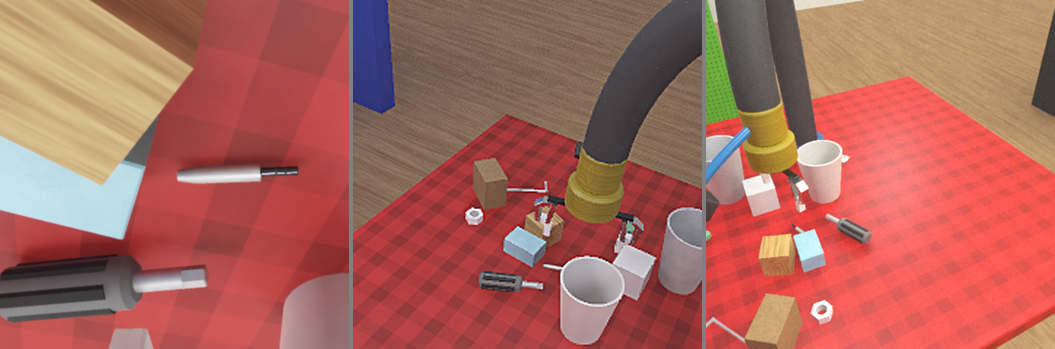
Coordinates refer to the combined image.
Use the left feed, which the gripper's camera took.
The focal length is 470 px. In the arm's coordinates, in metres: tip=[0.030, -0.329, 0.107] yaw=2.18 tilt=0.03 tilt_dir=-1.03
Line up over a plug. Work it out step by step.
Plug: pixel (232, 173)
Going straight down, the gripper lands at: (311, 165)
Gap right in the image ~ -0.030 m
Gap up in the image ~ 0.001 m
Image right, in the arm's axes = (cos(yaw), sin(yaw)) = (cos(2.18), sin(2.18)) = (-0.572, 0.820)
Image up, in the arm's axes = (-sin(yaw), cos(yaw)) = (-0.820, -0.572)
Move = gap right * image right + gap up * image up = -0.030 * (-0.572, 0.820) + 0.001 * (-0.820, -0.572) = (0.016, -0.025) m
New position = tip + move = (0.030, -0.329) + (0.016, -0.025) = (0.046, -0.354) m
Distance to move = sqrt(0.016**2 + (-0.025)**2) = 0.030 m
Lined up already (within 0.02 m)? 0.030 >= 0.02, so no
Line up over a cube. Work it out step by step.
Cube: pixel (70, 49)
Going straight down, the gripper lands at: (311, 165)
Gap right in the image ~ -0.058 m
Gap up in the image ~ 0.070 m
Image right, in the arm's axes = (cos(yaw), sin(yaw)) = (cos(2.18), sin(2.18)) = (-0.572, 0.820)
Image up, in the arm's axes = (-sin(yaw), cos(yaw)) = (-0.820, -0.572)
Move = gap right * image right + gap up * image up = -0.058 * (-0.572, 0.820) + 0.070 * (-0.820, -0.572) = (-0.024, -0.088) m
New position = tip + move = (0.030, -0.329) + (-0.024, -0.088) = (0.006, -0.417) m
Distance to move = sqrt((-0.024)**2 + (-0.088)**2) = 0.091 m
Lined up already (within 0.02 m)? 0.091 >= 0.02, so no
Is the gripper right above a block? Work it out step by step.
Block: pixel (38, 180)
Going straight down, the gripper lands at: (311, 165)
Gap right in the image ~ -0.087 m
Gap up in the image ~ 0.020 m (measured in the arm's xy plane; from this camera angle, the point appears below the landing spot)
Image right, in the arm's axes = (cos(yaw), sin(yaw)) = (cos(2.18), sin(2.18)) = (-0.572, 0.820)
Image up, in the arm's axes = (-sin(yaw), cos(yaw)) = (-0.820, -0.572)
Move = gap right * image right + gap up * image up = -0.087 * (-0.572, 0.820) + 0.020 * (-0.820, -0.572) = (0.033, -0.083) m
New position = tip + move = (0.030, -0.329) + (0.033, -0.083) = (0.063, -0.412) m
Distance to move = sqrt(0.033**2 + (-0.083)**2) = 0.089 m
Lined up (within 0.02 m)? 0.089 >= 0.02, so no
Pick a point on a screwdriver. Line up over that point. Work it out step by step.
Screwdriver: pixel (84, 286)
Going straight down, the gripper lands at: (311, 165)
Gap right in the image ~ -0.094 m
Gap up in the image ~ -0.050 m
Image right, in the arm's axes = (cos(yaw), sin(yaw)) = (cos(2.18), sin(2.18)) = (-0.572, 0.820)
Image up, in the arm's axes = (-sin(yaw), cos(yaw)) = (-0.820, -0.572)
Move = gap right * image right + gap up * image up = -0.094 * (-0.572, 0.820) + (-0.050) * (-0.820, -0.572) = (0.095, -0.048) m
New position = tip + move = (0.030, -0.329) + (0.095, -0.048) = (0.125, -0.377) m
Distance to move = sqrt(0.095**2 + (-0.048)**2) = 0.106 m
Lined up already (within 0.02 m)? 0.106 >= 0.02, so no
